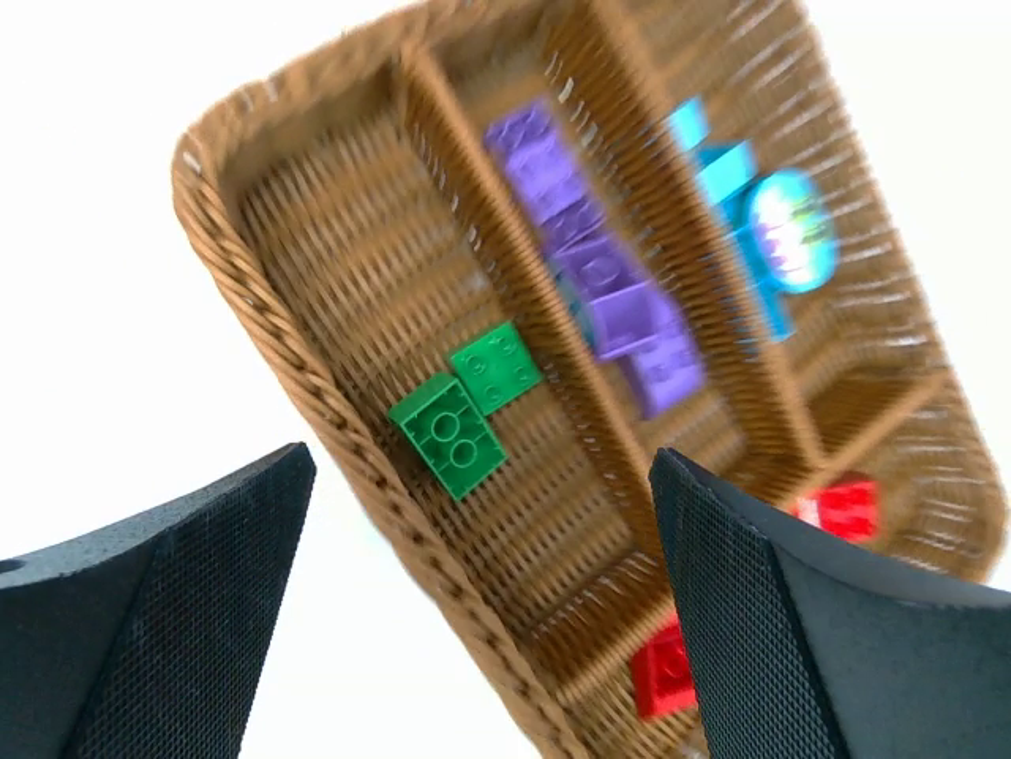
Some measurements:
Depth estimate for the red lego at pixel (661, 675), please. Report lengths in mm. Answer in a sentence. The camera is separated from the red lego at pixel (661, 675) by 308 mm.
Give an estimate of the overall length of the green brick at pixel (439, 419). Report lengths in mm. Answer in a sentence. At its longest, the green brick at pixel (439, 419) measures roughly 51 mm.
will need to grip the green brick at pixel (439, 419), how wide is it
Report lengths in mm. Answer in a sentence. The width of the green brick at pixel (439, 419) is 32 mm.
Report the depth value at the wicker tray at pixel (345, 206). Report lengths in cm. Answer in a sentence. Measured from the camera, the wicker tray at pixel (345, 206) is 26.9 cm away.
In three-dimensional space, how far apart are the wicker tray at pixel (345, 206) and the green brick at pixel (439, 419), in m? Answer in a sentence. The direct distance between the wicker tray at pixel (345, 206) and the green brick at pixel (439, 419) works out to 0.102 m.
